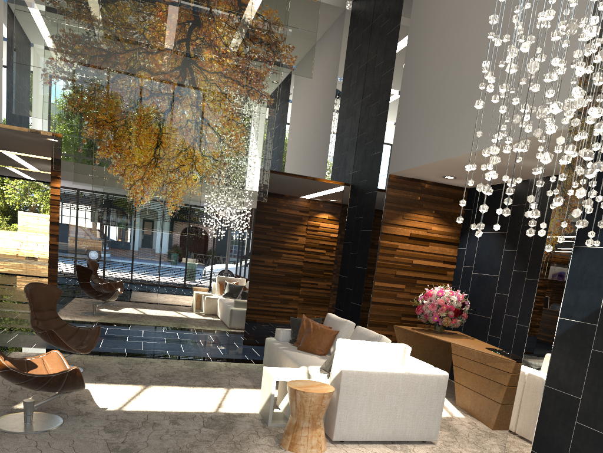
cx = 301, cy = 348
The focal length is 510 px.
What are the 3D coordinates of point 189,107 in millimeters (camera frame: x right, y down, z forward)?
(-1442, -3109, 6561)

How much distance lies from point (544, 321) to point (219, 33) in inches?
212

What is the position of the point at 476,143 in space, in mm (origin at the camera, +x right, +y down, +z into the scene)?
(1790, -2099, 5205)

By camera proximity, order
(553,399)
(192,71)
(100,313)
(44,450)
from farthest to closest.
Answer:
(100,313) → (192,71) → (553,399) → (44,450)

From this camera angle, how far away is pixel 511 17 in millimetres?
4797

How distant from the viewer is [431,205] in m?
7.34

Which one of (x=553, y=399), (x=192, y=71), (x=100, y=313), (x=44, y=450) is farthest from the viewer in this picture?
(x=100, y=313)

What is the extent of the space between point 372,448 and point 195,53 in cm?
542

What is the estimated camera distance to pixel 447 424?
529 centimetres

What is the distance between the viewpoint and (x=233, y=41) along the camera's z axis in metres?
6.55

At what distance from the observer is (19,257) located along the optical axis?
49.9 ft

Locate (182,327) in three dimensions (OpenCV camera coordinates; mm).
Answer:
(-1874, -332, 8019)

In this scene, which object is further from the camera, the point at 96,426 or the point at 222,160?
the point at 222,160

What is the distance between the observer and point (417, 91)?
253 inches

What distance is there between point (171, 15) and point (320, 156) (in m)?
2.83

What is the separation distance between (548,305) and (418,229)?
349cm

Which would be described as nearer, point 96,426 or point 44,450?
point 44,450

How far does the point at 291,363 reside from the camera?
18.5ft

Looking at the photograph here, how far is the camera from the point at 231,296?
26.7ft

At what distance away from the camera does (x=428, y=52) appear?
6.22 meters

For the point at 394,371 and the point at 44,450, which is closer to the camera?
the point at 44,450

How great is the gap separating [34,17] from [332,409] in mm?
5715

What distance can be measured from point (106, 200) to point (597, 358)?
578 cm
